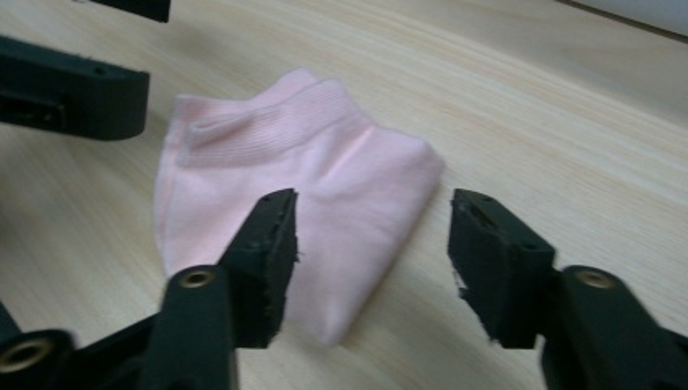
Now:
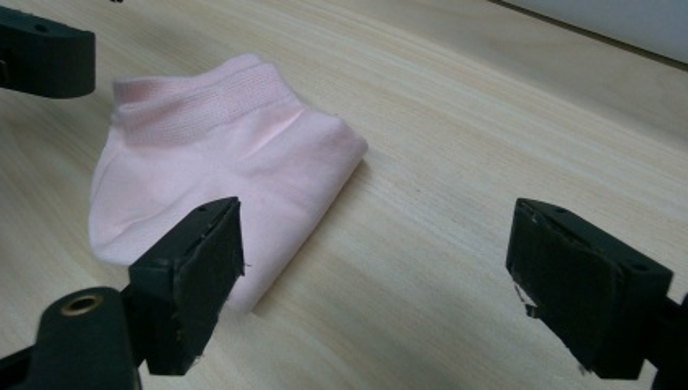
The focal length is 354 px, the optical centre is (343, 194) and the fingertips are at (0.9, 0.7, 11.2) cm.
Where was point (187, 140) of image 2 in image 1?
[261, 163]
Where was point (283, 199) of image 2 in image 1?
[369, 226]
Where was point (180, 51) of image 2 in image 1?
[229, 62]
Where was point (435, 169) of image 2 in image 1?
[508, 194]
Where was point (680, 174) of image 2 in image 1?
out of view
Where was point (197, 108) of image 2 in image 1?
[268, 127]
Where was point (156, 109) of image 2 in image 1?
[227, 129]
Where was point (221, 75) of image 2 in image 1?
[289, 92]
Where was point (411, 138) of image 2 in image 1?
[479, 159]
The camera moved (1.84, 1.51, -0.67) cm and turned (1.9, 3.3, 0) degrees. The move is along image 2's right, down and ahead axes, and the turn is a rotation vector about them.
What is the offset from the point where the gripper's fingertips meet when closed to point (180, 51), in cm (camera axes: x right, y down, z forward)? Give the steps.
Same point in image 1: (229, 62)
Lens distortion: small
Without the rotation = (229, 62) rotated by (-1.9, -3.3, 0) degrees = (208, 73)
Disparity in x = 208 - 180 = 28 px
Pixels from centre = 208 - 343 = -135 px
Depth = (focal length · move right - pixels from centre · move ahead) / disparity = (354 · 1.84 - (-135) · (-0.67)) / 28 = (651.36 - 90.45) / 28 = 560.91 / 28 = 20.0 cm
Right of the camera ≈ -9.3 cm
Down from the camera ≈ -8.2 cm
Offset = (right, down, depth) - fingertips = (-9.3, -8.2, 20.0) - (0.9, 0.7, 11.2) = (-10.2, -8.9, 8.8) cm
Would closing now pinch that exact spot? no
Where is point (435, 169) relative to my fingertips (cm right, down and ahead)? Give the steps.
Same point in image 1: (508, 194)
Lens distortion: small
Without the rotation = (508, 194) rotated by (-1.9, -3.3, 0) degrees = (484, 206)
Disparity in x = 484 - 435 = 49 px
Pixels from centre = 484 - 343 = 141 px
Depth = (focal length · move right - pixels from centre · move ahead) / disparity = (354 · 1.84 - 141 · (-0.67)) / 49 = (651.36 - (-94.47)) / 49 = 745.83 / 49 = 15.2 cm
Right of the camera = (x - centre x) · depth / focal length = (435 - 343) · 15.2 / 354 = 4.0 cm
Down from the camera = (y - centre y) · depth / focal length = (169 - 194) · 15.2 / 354 = -1.1 cm
Offset = (right, down, depth) - fingertips = (4.0, -1.1, 15.2) - (0.9, 0.7, 11.2) = (3.1, -1.8, 4.0) cm
Would closing now pinch that exact spot? no
